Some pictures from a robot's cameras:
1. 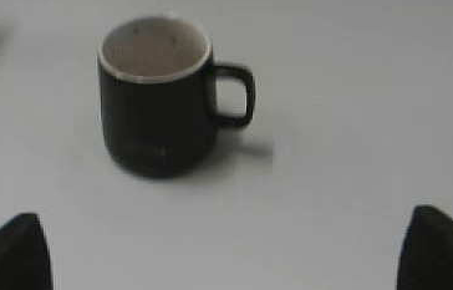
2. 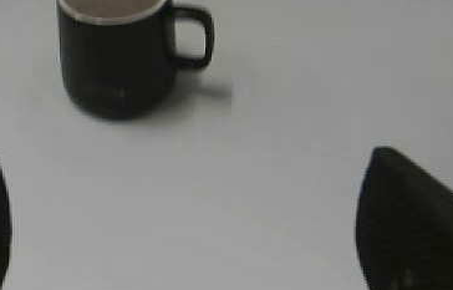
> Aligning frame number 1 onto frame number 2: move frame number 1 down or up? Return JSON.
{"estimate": "up"}
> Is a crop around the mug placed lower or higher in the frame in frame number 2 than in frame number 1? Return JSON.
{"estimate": "higher"}
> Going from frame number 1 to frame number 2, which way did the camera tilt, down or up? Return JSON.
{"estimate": "down"}
